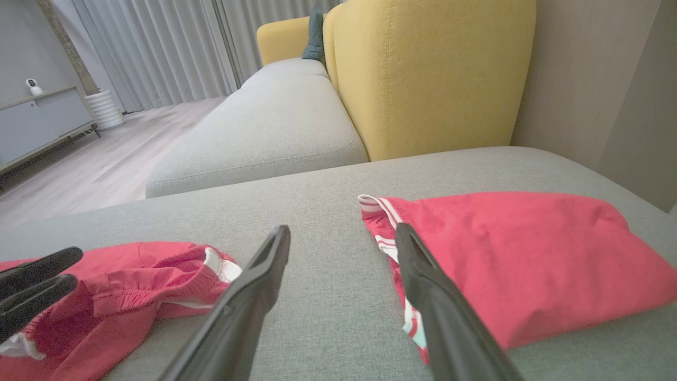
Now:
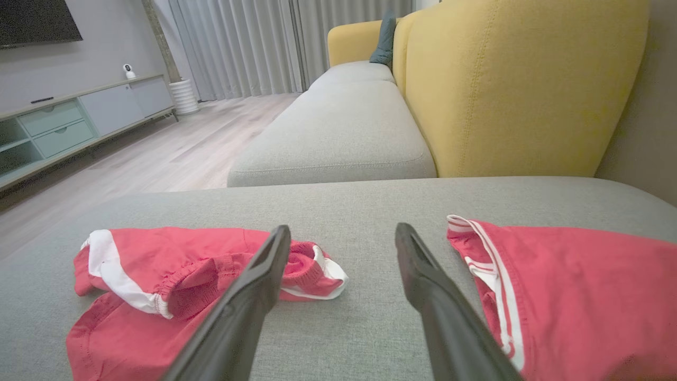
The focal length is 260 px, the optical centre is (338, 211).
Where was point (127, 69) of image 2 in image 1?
[31, 84]
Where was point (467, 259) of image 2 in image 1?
[377, 237]
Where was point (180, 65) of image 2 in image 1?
[96, 76]
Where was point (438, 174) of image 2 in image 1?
[369, 160]
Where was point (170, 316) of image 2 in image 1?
[41, 356]
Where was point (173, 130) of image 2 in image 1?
[95, 148]
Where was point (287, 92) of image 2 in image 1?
[222, 95]
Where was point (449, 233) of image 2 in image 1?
[364, 214]
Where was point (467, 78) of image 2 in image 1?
[379, 59]
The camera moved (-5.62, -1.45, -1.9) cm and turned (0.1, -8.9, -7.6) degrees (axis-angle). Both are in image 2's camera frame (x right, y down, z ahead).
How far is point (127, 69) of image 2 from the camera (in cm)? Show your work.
Match in image 1: (31, 84)
Lens distortion: too large to triangulate
Depth ≈ 255.2 cm
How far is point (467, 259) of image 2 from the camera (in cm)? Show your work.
Match in image 1: (377, 237)
Lens distortion: small
Corrected for the turn = (377, 237) rotated by (-0.1, 8.9, 7.6) degrees = (415, 246)
Disparity in x = 415 - 467 = -52 px
Pixels from centre = 415 - 338 = 77 px
Depth = (focal length · move right - pixels from centre · move ahead) / disparity = (260 · (-5.62) - 77 · (-1.9)) / (-52) = (-1461.2 - (-146.3)) / (-52) = -1314.9 / (-52) = 25.3 cm
